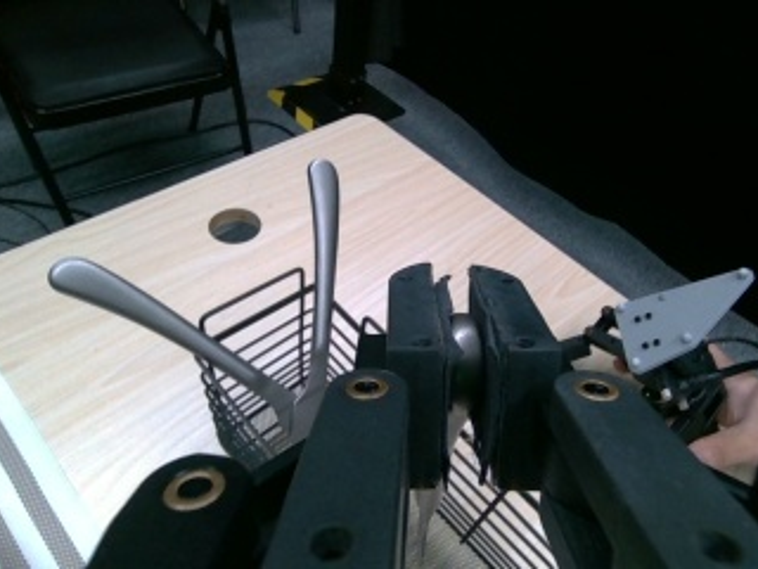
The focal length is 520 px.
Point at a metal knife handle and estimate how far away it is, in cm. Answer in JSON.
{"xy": [79, 278], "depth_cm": 22.5}
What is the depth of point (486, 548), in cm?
34.5
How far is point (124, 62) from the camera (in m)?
1.008
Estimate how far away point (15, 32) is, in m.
1.020
